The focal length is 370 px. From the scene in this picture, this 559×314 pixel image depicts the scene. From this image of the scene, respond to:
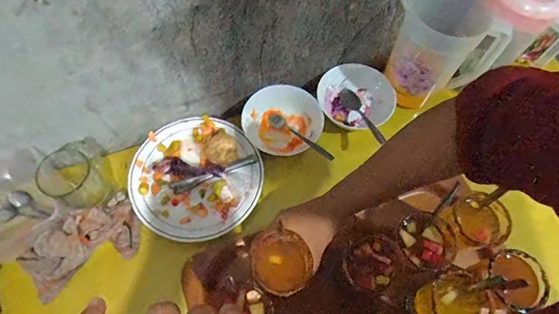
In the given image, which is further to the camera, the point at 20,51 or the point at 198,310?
the point at 20,51

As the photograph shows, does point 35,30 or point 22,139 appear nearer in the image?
point 35,30

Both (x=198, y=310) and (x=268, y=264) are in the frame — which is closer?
(x=198, y=310)

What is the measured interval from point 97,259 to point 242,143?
30.0cm

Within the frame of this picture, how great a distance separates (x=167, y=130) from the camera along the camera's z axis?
0.655 m

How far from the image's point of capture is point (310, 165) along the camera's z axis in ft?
2.268

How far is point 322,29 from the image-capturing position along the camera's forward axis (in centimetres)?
60.3

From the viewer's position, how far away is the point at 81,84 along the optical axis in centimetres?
50.6

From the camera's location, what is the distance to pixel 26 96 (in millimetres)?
491

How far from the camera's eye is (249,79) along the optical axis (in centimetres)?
64.0

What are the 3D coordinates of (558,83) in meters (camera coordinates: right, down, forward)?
(0.249, -0.066, 0.327)

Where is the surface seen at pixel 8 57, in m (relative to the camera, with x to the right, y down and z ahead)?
(-0.318, -0.117, 0.429)

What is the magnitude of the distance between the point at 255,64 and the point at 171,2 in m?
0.193

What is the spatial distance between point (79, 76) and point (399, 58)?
0.506 m

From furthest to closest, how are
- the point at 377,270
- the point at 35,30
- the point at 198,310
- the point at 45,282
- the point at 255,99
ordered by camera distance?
the point at 255,99 > the point at 45,282 > the point at 377,270 > the point at 35,30 > the point at 198,310

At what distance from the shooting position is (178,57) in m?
0.537

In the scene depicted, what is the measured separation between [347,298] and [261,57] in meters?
0.391

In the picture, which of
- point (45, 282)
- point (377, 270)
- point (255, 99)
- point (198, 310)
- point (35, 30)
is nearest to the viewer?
point (198, 310)

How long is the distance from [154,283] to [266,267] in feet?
0.712

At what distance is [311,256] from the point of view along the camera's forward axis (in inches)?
19.60

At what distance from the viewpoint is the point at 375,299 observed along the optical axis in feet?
1.605

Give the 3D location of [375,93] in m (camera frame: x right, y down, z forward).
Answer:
(0.187, -0.124, 0.717)

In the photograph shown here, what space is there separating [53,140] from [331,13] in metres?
0.487
